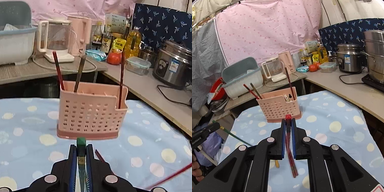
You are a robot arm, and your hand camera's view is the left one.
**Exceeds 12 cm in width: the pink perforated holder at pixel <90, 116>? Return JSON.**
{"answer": true}

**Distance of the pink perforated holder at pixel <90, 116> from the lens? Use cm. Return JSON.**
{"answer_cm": 39.7}

